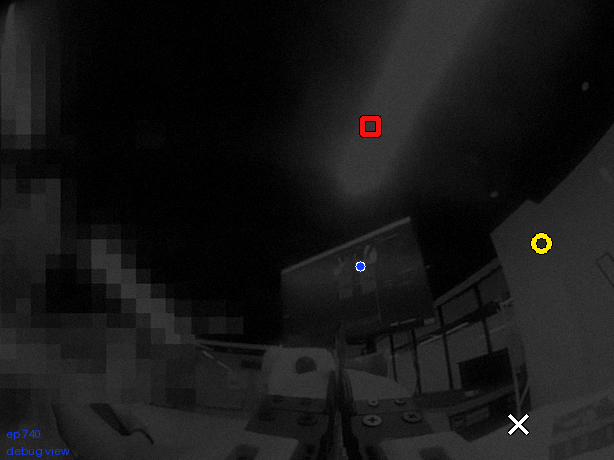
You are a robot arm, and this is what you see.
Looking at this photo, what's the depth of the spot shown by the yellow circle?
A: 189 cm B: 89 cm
A
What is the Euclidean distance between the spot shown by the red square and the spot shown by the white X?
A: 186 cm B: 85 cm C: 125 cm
A
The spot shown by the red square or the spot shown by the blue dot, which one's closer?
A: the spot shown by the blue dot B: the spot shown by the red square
A
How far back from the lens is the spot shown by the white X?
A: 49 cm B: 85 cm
A
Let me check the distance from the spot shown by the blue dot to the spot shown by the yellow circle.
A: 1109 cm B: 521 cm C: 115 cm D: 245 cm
D
